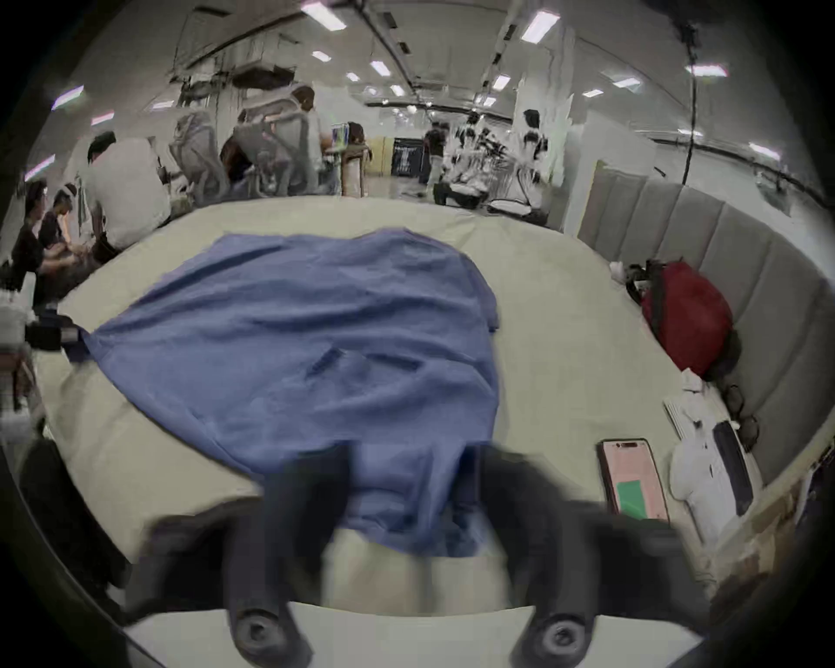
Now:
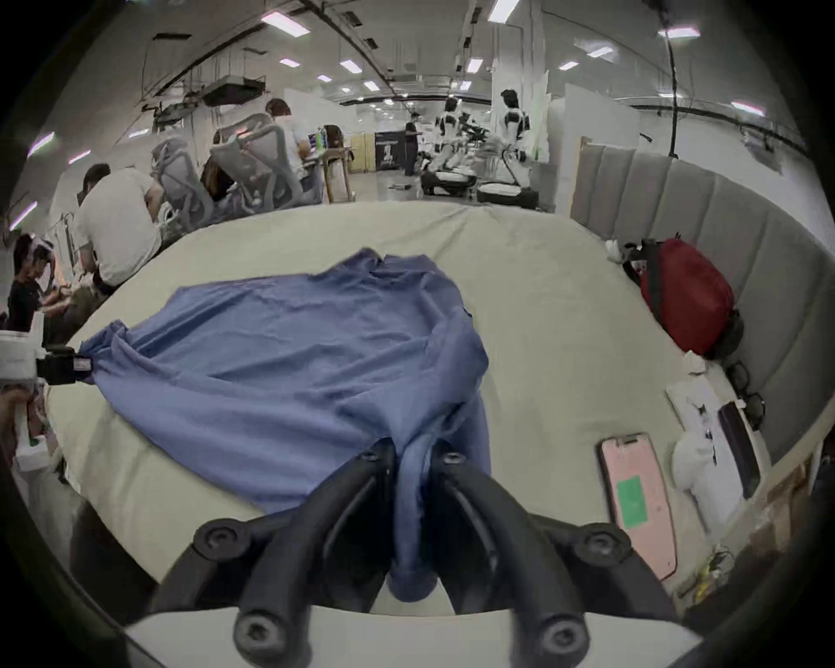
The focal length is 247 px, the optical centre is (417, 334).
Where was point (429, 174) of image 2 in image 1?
[443, 184]
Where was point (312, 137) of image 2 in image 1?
[335, 131]
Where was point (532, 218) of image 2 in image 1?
[541, 233]
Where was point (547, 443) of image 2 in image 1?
[549, 435]
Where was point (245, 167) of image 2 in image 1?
[264, 152]
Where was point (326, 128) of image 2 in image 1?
[349, 125]
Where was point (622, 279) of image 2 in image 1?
[624, 298]
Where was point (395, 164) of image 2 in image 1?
[409, 171]
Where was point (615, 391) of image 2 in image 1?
[616, 395]
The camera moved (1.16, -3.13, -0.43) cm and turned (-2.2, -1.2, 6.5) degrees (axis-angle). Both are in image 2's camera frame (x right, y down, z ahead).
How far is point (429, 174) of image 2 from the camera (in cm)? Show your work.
Same point in image 1: (443, 184)
Lens distortion: too large to triangulate
Depth by eye ≈ 311.7 cm
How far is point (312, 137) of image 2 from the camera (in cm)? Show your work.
Same point in image 1: (335, 131)
Lens distortion: too large to triangulate
Depth by eye ≈ 137.4 cm
